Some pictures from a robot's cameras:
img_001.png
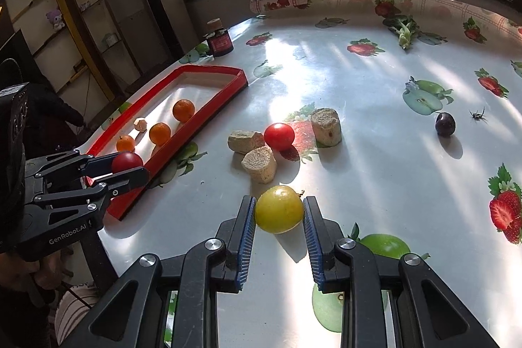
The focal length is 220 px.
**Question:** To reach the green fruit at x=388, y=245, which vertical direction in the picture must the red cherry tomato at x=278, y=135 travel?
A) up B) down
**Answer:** B)

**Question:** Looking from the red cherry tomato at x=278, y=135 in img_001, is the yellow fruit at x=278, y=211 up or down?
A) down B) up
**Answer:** A)

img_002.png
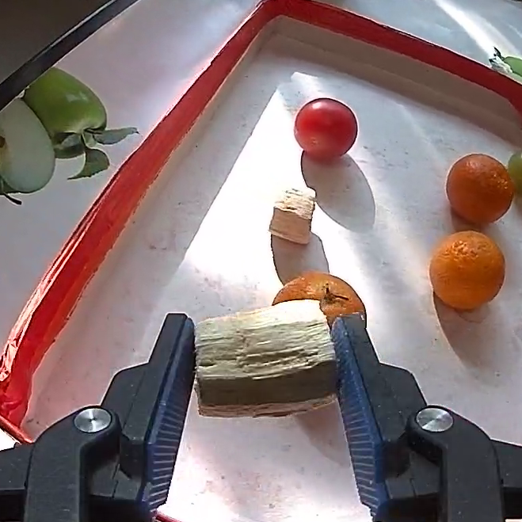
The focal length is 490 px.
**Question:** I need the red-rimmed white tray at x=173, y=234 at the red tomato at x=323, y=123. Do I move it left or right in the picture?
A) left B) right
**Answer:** B)

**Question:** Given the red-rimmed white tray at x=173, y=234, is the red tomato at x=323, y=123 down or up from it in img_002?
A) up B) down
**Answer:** A)

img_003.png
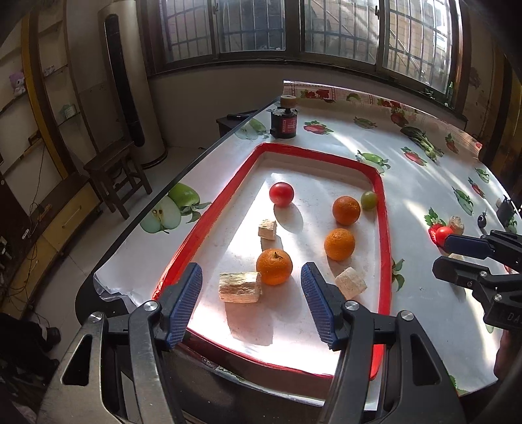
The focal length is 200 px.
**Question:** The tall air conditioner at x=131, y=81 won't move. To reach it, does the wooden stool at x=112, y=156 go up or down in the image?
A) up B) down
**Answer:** A)

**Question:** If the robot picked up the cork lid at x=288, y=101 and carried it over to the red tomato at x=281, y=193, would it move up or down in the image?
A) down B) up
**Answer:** A)

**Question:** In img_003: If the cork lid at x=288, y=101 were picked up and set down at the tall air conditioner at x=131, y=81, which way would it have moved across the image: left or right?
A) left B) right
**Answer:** A)

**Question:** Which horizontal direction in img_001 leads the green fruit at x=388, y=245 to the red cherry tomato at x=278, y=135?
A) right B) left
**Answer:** B)

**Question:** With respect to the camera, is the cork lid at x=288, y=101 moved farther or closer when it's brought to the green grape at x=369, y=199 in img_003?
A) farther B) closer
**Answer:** B)

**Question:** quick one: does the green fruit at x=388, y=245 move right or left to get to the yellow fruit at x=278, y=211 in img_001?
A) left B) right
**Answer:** A)

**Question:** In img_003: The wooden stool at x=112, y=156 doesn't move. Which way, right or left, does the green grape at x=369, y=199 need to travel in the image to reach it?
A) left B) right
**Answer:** A)

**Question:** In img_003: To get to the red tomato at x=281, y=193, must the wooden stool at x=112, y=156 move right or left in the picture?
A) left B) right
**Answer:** B)

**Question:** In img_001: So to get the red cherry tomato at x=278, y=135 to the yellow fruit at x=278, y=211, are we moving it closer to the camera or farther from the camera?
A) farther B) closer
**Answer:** B)

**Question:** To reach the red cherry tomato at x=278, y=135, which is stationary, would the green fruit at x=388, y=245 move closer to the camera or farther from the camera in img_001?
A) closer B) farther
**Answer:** B)

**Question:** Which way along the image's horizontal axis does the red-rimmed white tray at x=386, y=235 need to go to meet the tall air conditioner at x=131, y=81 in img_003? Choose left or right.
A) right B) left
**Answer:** B)

